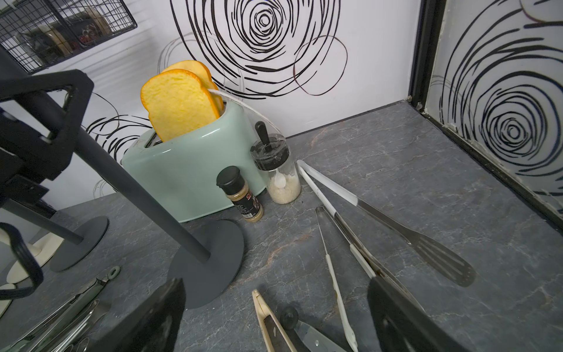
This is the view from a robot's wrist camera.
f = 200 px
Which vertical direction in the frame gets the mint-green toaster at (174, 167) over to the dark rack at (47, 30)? Up.
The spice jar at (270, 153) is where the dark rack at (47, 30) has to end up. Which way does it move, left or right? Right.
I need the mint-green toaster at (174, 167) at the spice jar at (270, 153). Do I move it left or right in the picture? Right.
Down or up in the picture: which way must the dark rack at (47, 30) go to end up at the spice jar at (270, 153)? Down.
